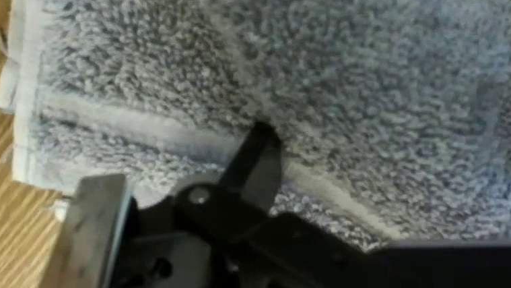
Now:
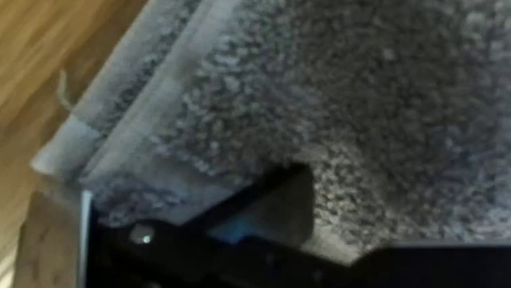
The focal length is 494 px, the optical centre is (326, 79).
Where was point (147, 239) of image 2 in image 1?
on the gripper
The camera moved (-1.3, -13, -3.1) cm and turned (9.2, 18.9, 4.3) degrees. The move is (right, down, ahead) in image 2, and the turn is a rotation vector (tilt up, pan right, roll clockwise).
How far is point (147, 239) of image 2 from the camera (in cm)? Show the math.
Match in image 1: it moves with the camera, so can't triangulate
Depth by eye ≈ 9.5 cm
